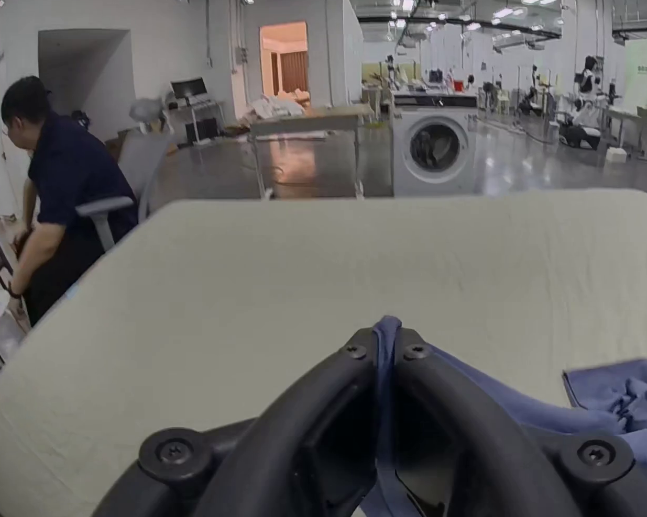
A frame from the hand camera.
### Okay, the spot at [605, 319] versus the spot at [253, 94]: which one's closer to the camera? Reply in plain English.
The spot at [605, 319] is closer to the camera.

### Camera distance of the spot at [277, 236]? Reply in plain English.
Looks like 78.8 centimeters.

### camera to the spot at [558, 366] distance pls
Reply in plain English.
It's roughly 33.9 centimeters from the lens.

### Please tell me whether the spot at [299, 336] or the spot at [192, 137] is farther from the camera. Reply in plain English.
That would be the spot at [192, 137].

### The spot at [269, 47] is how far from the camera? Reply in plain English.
About 581.6 centimeters from the camera.

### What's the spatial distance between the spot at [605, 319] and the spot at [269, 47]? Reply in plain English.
Approximately 768.3 centimeters.

